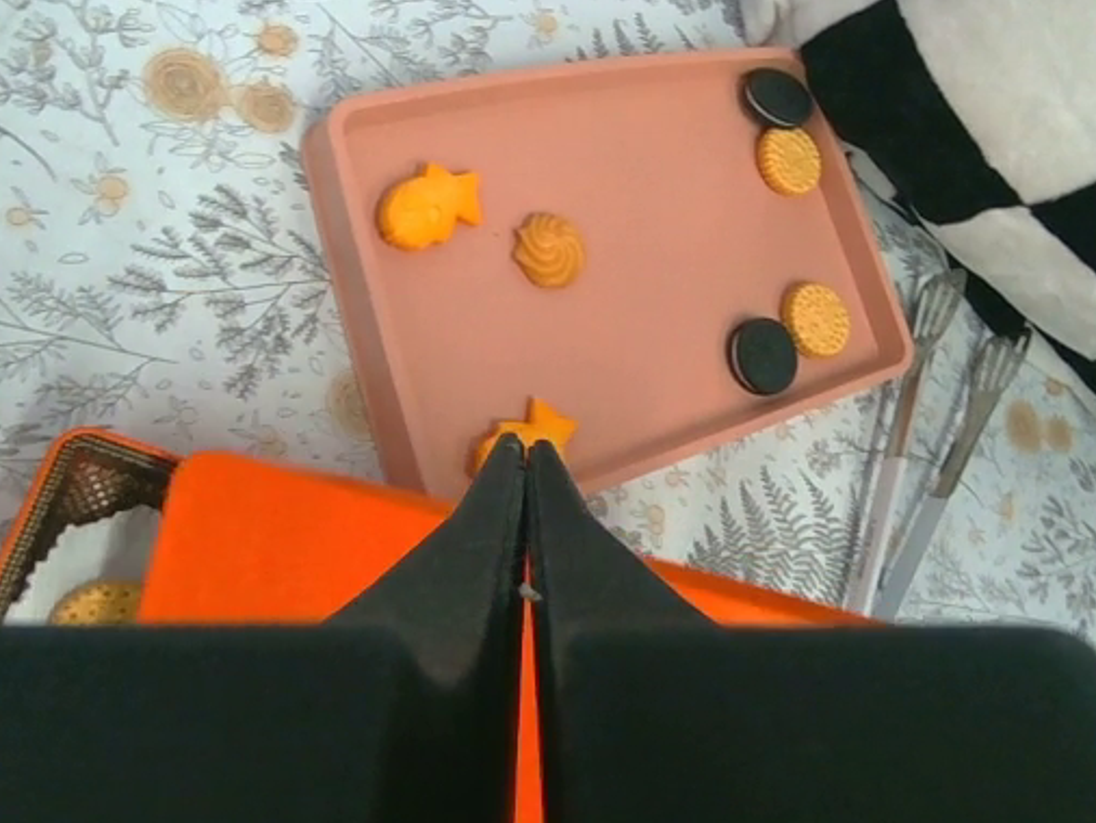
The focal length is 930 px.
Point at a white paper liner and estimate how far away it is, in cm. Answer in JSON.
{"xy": [102, 551], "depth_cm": 39.8}
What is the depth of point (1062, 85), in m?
0.49
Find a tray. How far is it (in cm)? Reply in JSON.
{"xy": [605, 144], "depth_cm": 54.8}
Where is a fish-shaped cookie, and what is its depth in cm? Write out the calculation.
Position in the image: (434, 200)
Endpoints: (379, 231), (478, 181)
Span in the image = √((478 - 379)² + (231 - 181)²) = 111 px
True span ≈ 6.0 cm
Distance from the camera = focal length · true span / span in the image = 930 · 6.0 / 111 = 50.3 cm
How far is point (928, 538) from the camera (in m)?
0.62
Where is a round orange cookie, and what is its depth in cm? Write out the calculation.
Position in the image: (817, 319)
Endpoints: (797, 283), (835, 354)
Span in the image = √((835 - 797)² + (354 - 283)²) = 81 px
True span ≈ 5.0 cm
Distance from the camera = focal length · true span / span in the image = 930 · 5.0 / 81 = 57.4 cm
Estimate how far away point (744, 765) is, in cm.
3.1
